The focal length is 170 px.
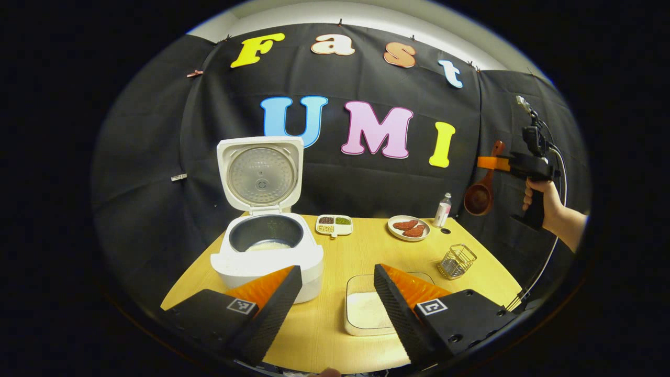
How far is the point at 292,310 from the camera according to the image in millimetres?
308

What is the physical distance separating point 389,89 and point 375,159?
440mm

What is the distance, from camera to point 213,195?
31.33 inches

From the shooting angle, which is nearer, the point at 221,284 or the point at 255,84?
the point at 221,284

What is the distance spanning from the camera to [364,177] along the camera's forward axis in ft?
2.77

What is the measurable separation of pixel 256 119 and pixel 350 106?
49.1 cm

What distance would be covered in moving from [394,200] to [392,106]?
58.0 cm

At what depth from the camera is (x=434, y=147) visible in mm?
780

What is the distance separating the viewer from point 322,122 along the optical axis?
74.9cm

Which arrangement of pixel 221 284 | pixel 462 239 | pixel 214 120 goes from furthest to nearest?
pixel 214 120 → pixel 462 239 → pixel 221 284

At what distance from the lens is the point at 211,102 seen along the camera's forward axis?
0.61 m

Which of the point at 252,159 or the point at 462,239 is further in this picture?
the point at 462,239

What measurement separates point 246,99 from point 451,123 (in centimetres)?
115.0

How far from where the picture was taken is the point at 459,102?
660mm

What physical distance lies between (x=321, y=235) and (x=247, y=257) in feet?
1.39

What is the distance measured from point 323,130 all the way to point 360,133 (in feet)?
0.61

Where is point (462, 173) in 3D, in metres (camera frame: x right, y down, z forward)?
(0.792, -0.136, 0.816)

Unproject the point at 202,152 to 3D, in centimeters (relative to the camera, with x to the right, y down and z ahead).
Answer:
(-74.8, -25.6, 69.2)

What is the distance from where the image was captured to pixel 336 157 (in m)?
0.81

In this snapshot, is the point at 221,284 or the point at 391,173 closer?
the point at 221,284

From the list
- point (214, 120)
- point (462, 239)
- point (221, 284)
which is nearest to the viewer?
point (221, 284)

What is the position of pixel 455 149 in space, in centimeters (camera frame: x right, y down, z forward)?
(70.1, -28.5, 77.1)

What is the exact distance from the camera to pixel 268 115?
2.377 ft
